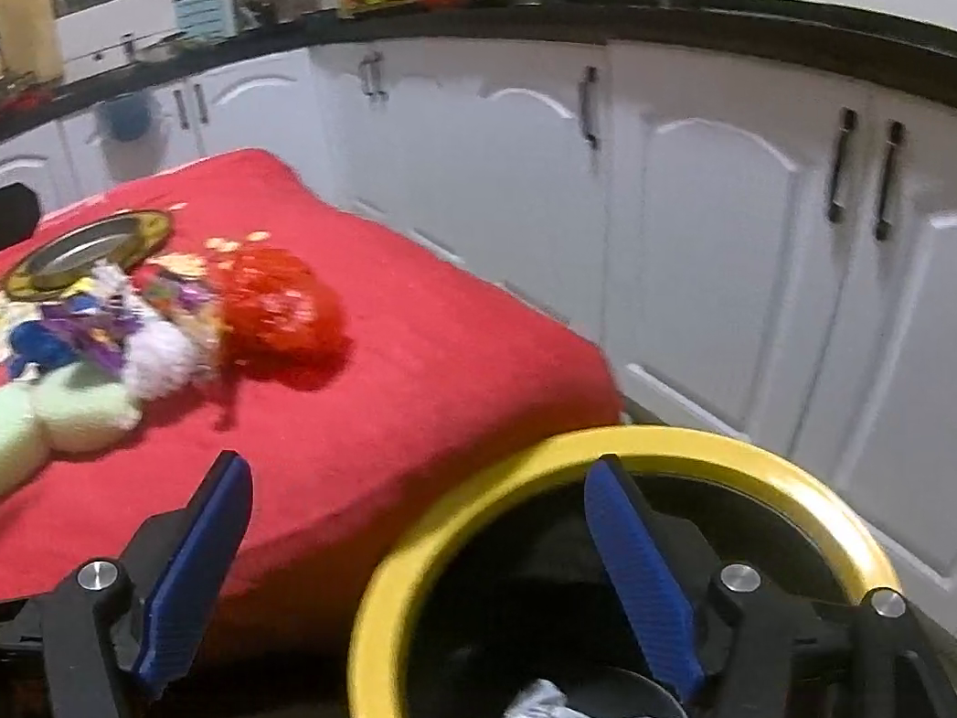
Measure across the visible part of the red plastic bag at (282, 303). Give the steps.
Actual size ≈ 6.3 cm
Opposite edges: (224, 314), (335, 294)
Size in the image = √((335 − 224)² + (314 − 294)²) = 113 px
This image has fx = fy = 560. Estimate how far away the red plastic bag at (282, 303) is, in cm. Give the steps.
Distance = focal length × actual size / size in the image = 560 × 6.3 / 113 = 31.2 cm
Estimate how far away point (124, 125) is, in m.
1.397
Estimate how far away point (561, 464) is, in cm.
30.6
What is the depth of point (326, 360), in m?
0.315
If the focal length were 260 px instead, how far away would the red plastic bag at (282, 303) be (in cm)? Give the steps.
Distance = focal length × actual size / size in the image = 260 × 6.3 / 113 = 14.5 cm
